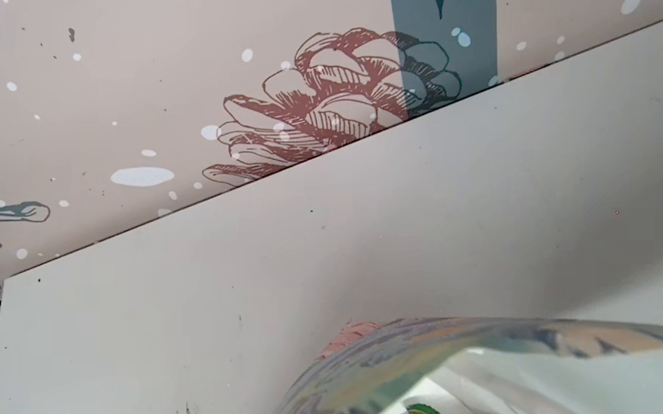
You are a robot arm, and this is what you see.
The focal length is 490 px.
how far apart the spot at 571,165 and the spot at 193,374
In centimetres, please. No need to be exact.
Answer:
approx 36 cm
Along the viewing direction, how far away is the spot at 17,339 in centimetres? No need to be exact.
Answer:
Around 48 cm.
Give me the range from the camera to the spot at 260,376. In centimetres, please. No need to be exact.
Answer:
Maybe 41 cm.
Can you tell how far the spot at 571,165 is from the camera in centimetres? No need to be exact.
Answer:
Estimated at 46 cm.
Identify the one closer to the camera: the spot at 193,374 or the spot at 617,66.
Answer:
The spot at 193,374 is closer.
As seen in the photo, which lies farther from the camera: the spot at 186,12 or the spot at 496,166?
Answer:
The spot at 496,166 lies farther out.
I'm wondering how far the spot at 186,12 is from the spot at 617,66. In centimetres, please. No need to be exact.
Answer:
Straight line: 38 cm.
